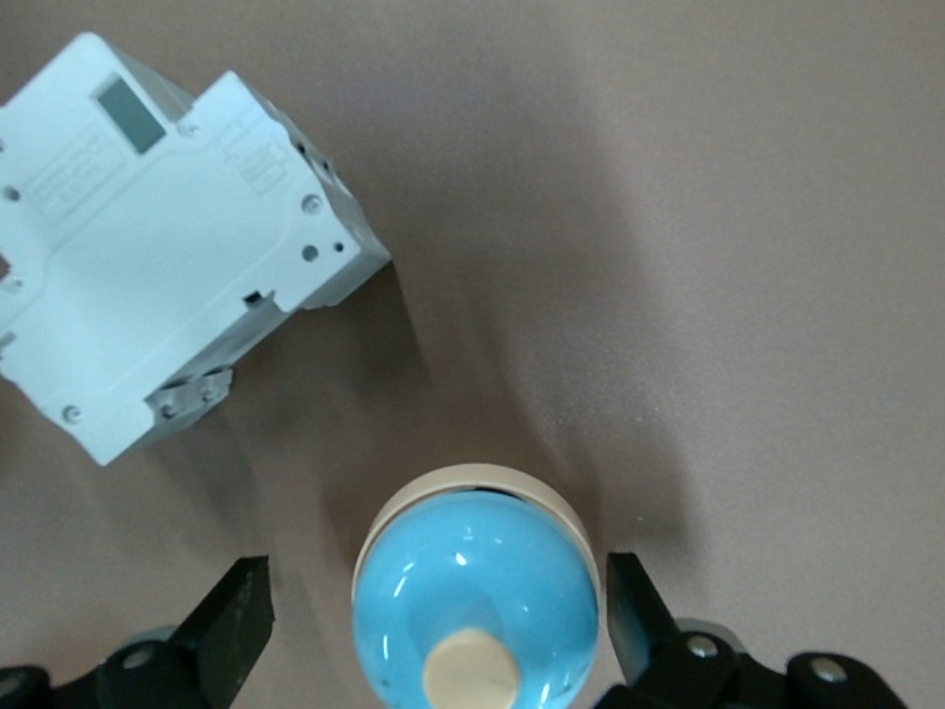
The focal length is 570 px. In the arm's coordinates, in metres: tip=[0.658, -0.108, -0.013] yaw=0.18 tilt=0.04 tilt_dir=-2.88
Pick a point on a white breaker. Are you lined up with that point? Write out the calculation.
White breaker: at (172, 220)
Where the gripper would land: (438, 564)
Offset right in the picture ≈ -0.047 m
Offset up in the picture ≈ 0.092 m
Picture right, in the arm's axes = (cos(yaw), sin(yaw)) = (cos(0.18), sin(0.18)) = (0.984, 0.179)
Picture up, in the arm's axes = (-sin(yaw), cos(yaw)) = (-0.179, 0.984)
Move = offset right * picture right + offset up * picture up = -0.047 * (0.984, 0.179) + 0.092 * (-0.179, 0.984) = (-0.063, 0.082) m
Target = tip + move = (0.658, -0.108) + (-0.063, 0.082) = (0.595, -0.026) m
Distance to move = sqrt((-0.063)^2 + 0.082^2) = 0.103 m
Lined up (within 0.02 m)? 0.103 >= 0.02, so no
